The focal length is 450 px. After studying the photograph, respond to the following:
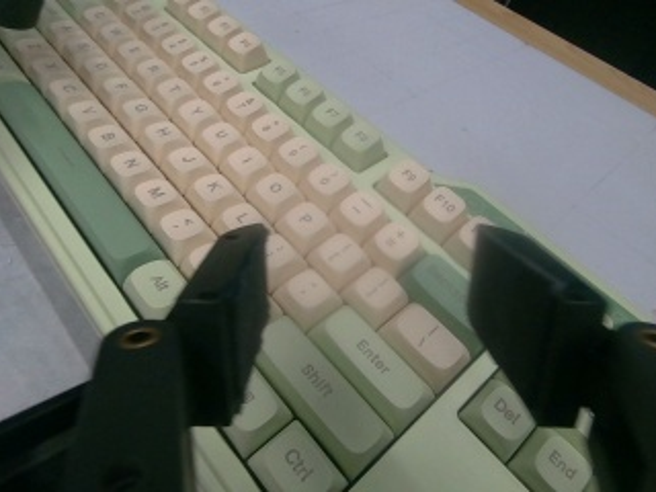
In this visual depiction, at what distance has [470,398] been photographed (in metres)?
0.14

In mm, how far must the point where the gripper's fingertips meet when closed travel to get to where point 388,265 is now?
49

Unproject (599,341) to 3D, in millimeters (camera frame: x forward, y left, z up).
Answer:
(73, -45, -16)

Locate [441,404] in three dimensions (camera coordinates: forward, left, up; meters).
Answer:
(0.138, -0.035, -0.049)

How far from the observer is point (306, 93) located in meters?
0.21

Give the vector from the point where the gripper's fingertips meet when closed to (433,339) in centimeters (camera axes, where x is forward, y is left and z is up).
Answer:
(3.1, -2.4, -2.4)

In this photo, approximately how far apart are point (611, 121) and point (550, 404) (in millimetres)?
306

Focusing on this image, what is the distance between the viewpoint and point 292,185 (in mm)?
176

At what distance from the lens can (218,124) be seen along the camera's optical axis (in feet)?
0.63

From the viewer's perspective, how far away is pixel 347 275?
6.16 inches

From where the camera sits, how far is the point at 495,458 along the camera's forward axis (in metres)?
0.13

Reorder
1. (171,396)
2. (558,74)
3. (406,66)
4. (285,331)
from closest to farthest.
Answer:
1. (171,396)
2. (285,331)
3. (406,66)
4. (558,74)

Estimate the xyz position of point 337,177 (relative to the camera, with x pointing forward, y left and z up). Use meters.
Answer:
(0.179, -0.004, 0.027)

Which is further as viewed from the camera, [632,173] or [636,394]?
[632,173]

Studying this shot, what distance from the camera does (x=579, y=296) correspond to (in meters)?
0.07

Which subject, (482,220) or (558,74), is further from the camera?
(558,74)

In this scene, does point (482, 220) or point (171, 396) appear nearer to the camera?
point (171, 396)

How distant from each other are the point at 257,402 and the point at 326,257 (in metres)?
0.06

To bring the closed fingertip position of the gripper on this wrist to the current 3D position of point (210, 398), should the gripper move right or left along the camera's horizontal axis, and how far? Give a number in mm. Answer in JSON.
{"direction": "left", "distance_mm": 30}

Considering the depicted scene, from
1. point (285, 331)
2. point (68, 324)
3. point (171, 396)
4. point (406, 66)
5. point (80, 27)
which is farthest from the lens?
point (406, 66)

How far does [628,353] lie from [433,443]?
0.08 m

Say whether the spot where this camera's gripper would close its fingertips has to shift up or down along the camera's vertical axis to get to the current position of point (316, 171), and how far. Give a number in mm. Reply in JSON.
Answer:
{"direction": "up", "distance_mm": 37}

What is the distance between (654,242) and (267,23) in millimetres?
284

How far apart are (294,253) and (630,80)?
398 mm

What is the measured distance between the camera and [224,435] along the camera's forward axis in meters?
0.13

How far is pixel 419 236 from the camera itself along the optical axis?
0.568 feet

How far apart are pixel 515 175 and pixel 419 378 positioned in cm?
16.7
